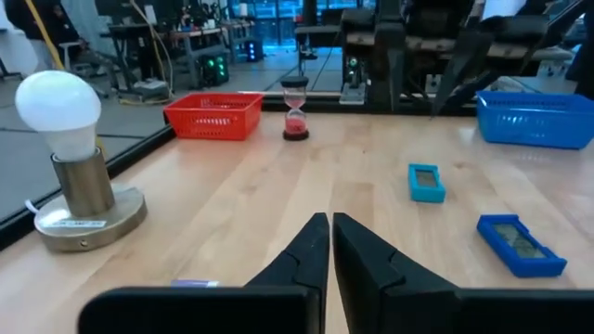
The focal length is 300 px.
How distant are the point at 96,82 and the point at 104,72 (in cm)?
16.7

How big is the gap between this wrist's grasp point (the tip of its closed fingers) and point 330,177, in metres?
0.28

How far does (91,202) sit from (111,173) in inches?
5.21

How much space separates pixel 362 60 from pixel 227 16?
191.57 inches

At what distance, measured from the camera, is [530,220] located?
0.30 m

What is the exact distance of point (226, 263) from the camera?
0.26 meters

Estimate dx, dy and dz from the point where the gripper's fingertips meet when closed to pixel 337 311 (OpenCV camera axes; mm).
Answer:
(17, 83, 107)

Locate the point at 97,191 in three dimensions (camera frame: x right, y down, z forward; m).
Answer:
(-0.199, 0.021, 0.295)

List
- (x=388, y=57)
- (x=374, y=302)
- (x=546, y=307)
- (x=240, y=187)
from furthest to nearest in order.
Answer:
(x=240, y=187)
(x=388, y=57)
(x=374, y=302)
(x=546, y=307)

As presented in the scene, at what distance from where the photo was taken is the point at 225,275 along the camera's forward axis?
25.1 cm

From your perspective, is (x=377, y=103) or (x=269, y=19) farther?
(x=269, y=19)

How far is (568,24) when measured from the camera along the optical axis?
48.4 cm

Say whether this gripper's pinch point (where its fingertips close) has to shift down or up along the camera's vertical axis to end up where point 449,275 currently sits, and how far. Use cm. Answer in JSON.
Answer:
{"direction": "down", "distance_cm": 6.6}

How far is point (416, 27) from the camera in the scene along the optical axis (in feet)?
0.98

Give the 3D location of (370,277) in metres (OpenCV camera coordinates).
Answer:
(0.015, 0.023, 0.064)

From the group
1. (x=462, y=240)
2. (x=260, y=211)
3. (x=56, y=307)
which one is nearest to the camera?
(x=56, y=307)

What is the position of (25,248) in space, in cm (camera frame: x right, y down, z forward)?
(-26.6, 7.6, 29.0)

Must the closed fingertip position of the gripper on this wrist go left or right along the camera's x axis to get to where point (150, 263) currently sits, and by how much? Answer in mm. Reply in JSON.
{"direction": "left", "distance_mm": 142}

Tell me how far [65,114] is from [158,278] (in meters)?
0.16

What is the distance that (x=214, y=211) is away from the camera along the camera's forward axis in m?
0.34

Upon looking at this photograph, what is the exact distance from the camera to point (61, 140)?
26.1 cm

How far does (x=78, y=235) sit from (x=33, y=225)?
0.08 m

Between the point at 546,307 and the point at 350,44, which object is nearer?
the point at 546,307

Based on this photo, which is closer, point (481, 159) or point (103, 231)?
point (103, 231)

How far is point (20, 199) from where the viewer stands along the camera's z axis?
193.3 centimetres

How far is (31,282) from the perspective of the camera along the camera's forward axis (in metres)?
0.25

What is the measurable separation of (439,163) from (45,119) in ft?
1.44
